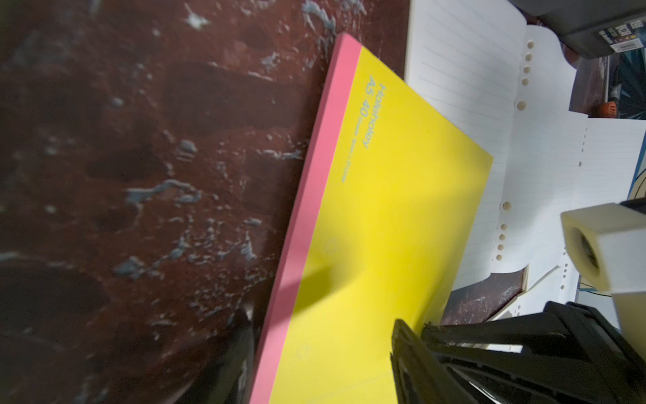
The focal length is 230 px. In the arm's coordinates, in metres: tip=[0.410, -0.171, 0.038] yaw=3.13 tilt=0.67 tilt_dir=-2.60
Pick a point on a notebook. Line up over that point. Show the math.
Notebook: at (488, 68)
Going straight down, the gripper lands at: (307, 312)
Error right in the image ≈ 0.153 m
Error up in the image ≈ 0.131 m
Image right, in the arm's axes = (cos(yaw), sin(yaw)) = (cos(3.13), sin(3.13)) = (-1.000, 0.012)
Image up, in the arm's axes = (-sin(yaw), cos(yaw)) = (-0.012, -1.000)
Move = error right * image right + error up * image up = 0.153 * (-1.000, 0.012) + 0.131 * (-0.012, -1.000) = (-0.155, -0.129) m
Target = tip + move = (0.410, -0.171) + (-0.155, -0.129) = (0.255, -0.300) m
Length of the move = sqrt((-0.155)^2 + (-0.129)^2) = 0.202 m
Already lined up (within 0.02 m)? 0.202 >= 0.02, so no
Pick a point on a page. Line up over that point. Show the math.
Page: at (548, 129)
Going straight down, the gripper lands at: (307, 312)
Error right in the image ≈ 0.301 m
Error up in the image ≈ 0.100 m
Image right, in the arm's axes = (cos(yaw), sin(yaw)) = (cos(3.13), sin(3.13)) = (-1.000, 0.012)
Image up, in the arm's axes = (-sin(yaw), cos(yaw)) = (-0.012, -1.000)
Move = error right * image right + error up * image up = 0.301 * (-1.000, 0.012) + 0.100 * (-0.012, -1.000) = (-0.302, -0.096) m
Target = tip + move = (0.410, -0.171) + (-0.302, -0.096) = (0.108, -0.267) m
Length of the move = sqrt((-0.302)^2 + (-0.096)^2) = 0.317 m
Already lined up (within 0.02 m)? 0.317 >= 0.02, so no
